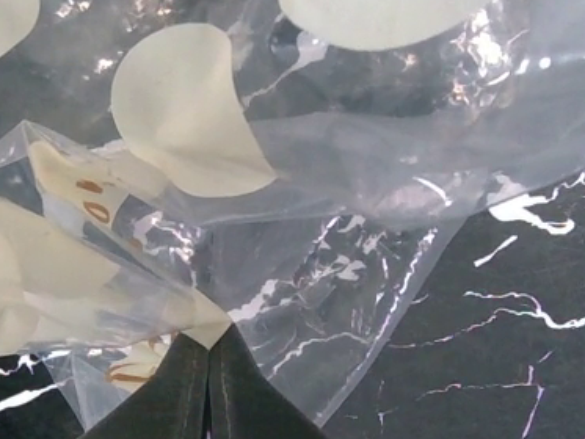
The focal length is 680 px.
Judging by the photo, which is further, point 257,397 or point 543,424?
point 543,424

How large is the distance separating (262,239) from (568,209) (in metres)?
0.069

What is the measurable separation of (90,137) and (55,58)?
0.065 feet

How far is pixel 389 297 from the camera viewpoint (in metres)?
0.172

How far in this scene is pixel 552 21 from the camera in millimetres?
148

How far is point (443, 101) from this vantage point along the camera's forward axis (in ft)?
0.510

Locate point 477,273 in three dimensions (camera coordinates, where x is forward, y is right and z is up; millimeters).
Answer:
(166, 43, -13)

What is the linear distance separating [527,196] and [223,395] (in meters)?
0.092

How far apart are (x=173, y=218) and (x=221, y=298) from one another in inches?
0.96

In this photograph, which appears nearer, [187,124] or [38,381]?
[187,124]

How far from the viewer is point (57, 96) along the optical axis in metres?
0.159

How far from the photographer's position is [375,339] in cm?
17.7

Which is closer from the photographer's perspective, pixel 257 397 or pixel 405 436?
pixel 257 397

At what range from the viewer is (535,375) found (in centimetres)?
17.8

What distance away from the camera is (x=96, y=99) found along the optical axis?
15.9 centimetres

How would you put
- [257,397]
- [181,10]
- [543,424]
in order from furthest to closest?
1. [543,424]
2. [181,10]
3. [257,397]

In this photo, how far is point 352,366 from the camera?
0.181 m

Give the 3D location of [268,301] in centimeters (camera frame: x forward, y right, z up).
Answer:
(17.4, -0.6, -2.1)

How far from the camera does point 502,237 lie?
6.37 inches

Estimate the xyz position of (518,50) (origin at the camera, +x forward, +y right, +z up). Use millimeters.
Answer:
(151, 47, 35)

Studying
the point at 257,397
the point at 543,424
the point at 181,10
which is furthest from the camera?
the point at 543,424

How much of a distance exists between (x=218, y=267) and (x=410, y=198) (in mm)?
49

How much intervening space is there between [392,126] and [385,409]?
7.7 cm
